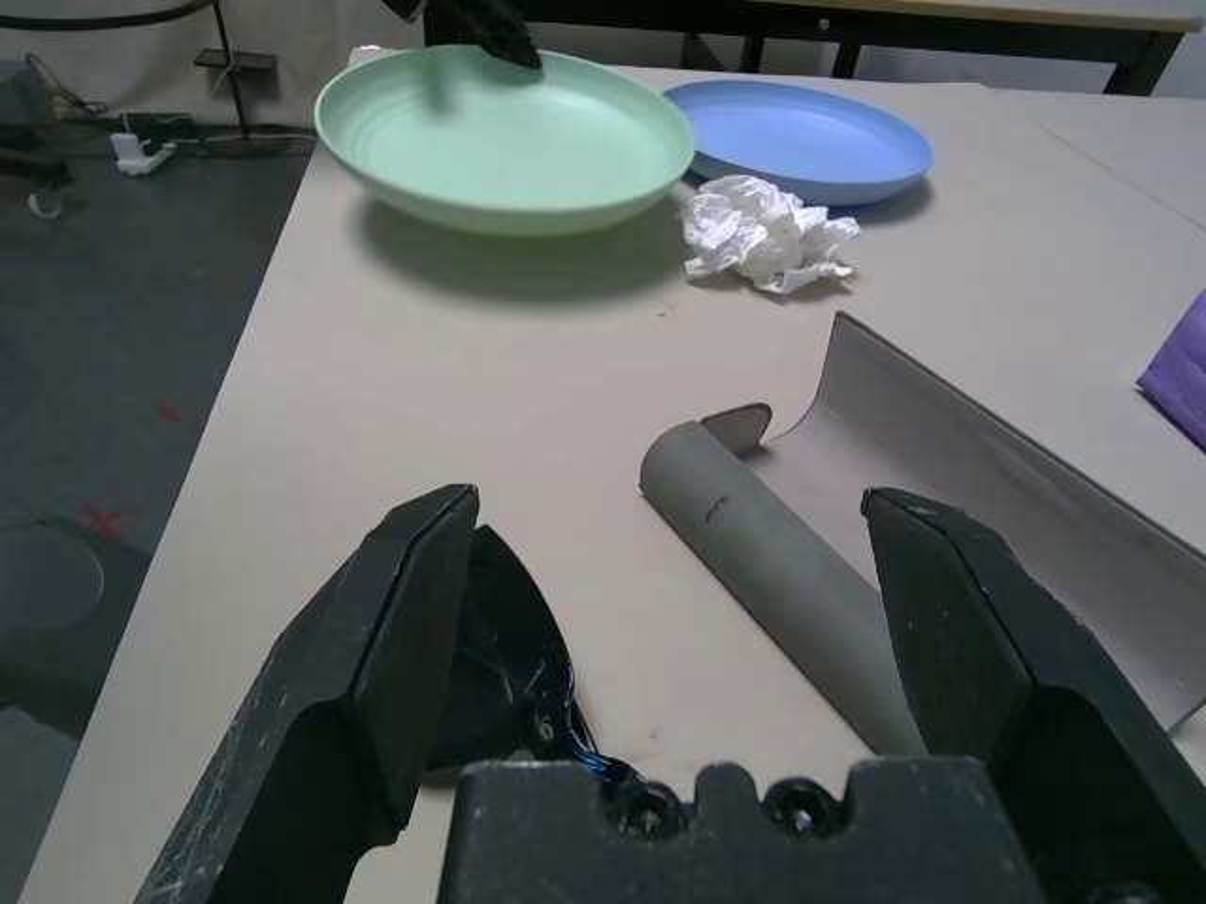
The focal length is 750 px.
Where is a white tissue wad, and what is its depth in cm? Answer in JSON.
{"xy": [747, 226], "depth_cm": 36.5}
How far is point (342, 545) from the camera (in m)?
0.226
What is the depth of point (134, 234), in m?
1.754
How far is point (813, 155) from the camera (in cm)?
51.0
